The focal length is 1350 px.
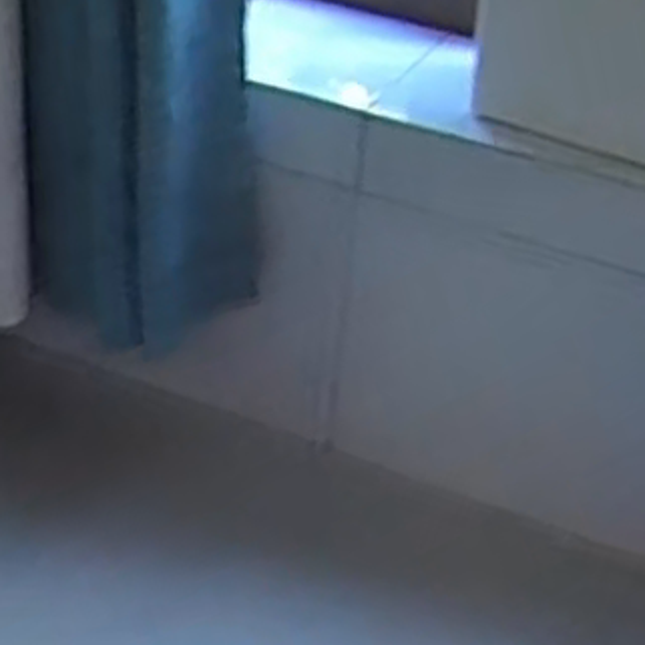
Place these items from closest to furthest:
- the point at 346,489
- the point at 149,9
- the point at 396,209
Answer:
the point at 149,9, the point at 396,209, the point at 346,489

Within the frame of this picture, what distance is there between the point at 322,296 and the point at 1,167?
0.31 m

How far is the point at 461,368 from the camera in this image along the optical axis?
1.36m

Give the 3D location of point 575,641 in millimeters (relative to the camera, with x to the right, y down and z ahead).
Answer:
(267, 337, 1419)

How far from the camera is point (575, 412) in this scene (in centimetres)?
135.5

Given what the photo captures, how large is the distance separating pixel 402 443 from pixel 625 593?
0.29m

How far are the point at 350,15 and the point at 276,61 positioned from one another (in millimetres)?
115

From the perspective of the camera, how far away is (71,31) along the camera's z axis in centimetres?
100.0

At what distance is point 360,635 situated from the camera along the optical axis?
1.74 m

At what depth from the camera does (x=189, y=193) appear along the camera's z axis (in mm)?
1084

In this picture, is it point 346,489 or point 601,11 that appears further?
point 346,489

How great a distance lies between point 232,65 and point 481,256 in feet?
1.00

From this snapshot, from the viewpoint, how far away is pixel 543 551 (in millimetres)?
1387

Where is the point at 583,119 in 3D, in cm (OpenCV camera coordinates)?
(20.9, -16.3, 107.2)

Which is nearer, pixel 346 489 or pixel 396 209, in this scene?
pixel 396 209

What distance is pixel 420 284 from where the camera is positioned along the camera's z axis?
125.1cm

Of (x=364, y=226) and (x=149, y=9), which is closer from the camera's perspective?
(x=149, y=9)

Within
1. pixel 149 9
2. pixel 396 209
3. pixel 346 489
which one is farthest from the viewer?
pixel 346 489

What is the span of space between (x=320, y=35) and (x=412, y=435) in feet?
1.47

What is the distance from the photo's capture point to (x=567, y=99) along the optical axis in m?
1.07

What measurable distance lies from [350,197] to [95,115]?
236 millimetres

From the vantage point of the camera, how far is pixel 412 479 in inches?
58.12

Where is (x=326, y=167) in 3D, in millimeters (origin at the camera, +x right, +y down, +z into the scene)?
(4, -130, 1132)
